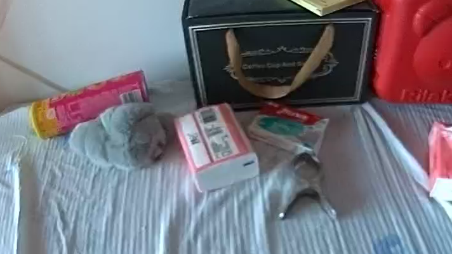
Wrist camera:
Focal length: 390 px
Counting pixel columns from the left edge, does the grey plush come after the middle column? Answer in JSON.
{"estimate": "no"}
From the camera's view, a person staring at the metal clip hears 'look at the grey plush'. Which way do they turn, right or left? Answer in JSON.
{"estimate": "left"}
